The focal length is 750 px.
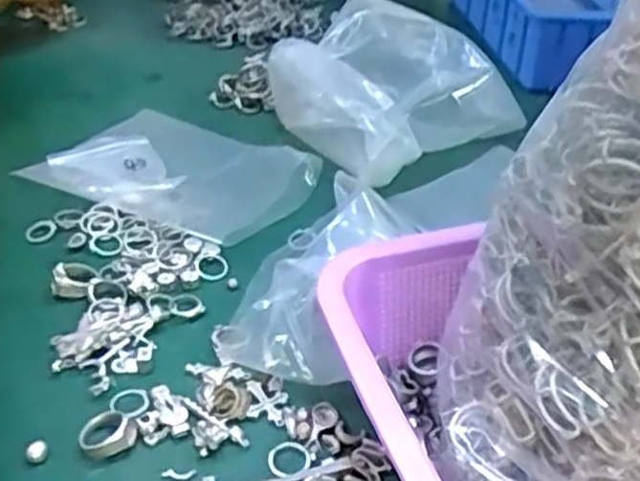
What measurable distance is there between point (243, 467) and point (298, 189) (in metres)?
0.245

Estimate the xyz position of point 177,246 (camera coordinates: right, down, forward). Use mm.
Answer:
(-96, 4, 504)

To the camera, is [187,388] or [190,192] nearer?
[187,388]

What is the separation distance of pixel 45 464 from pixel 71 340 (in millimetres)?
77

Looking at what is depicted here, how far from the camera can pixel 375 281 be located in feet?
1.292

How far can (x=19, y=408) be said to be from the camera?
403mm

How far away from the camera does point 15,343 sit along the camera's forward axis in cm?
44.1

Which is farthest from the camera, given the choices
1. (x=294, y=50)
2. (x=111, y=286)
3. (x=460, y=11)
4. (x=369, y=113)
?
(x=460, y=11)

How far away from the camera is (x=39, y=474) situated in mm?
370

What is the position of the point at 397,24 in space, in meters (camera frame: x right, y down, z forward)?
(0.070, -0.193, 0.666)

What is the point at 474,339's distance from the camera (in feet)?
1.054

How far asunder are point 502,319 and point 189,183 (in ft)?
1.073

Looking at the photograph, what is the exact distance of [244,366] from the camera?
42.0 cm

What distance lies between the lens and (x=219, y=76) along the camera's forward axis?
713 millimetres

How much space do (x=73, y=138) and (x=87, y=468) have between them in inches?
13.45

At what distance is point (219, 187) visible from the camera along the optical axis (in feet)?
1.876

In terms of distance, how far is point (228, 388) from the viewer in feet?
1.342

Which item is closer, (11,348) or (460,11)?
(11,348)

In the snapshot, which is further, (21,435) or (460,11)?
(460,11)

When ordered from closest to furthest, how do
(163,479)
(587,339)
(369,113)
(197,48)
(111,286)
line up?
1. (587,339)
2. (163,479)
3. (111,286)
4. (369,113)
5. (197,48)

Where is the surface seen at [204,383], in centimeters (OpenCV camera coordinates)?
(-6.4, 7.9, 41.2)

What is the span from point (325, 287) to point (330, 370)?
6.6 cm

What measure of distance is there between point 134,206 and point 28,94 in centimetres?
18.9
